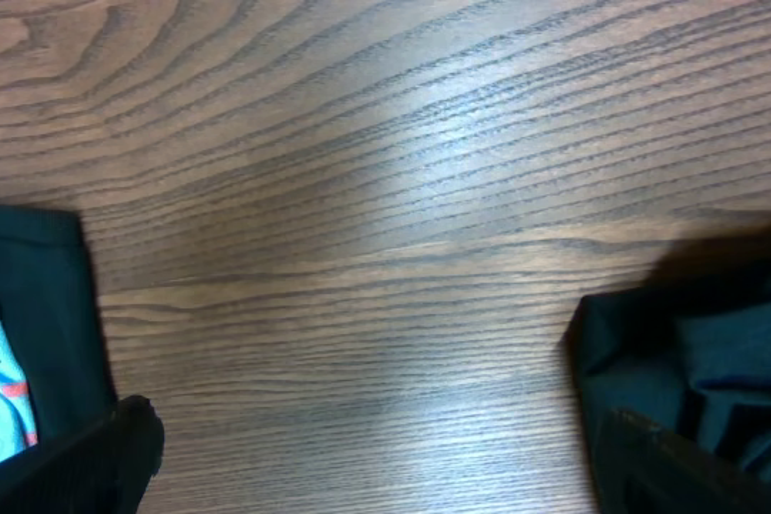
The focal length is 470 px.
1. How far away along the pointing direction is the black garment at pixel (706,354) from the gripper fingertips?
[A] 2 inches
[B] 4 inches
B
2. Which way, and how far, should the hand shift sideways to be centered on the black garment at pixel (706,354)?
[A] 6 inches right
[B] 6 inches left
A
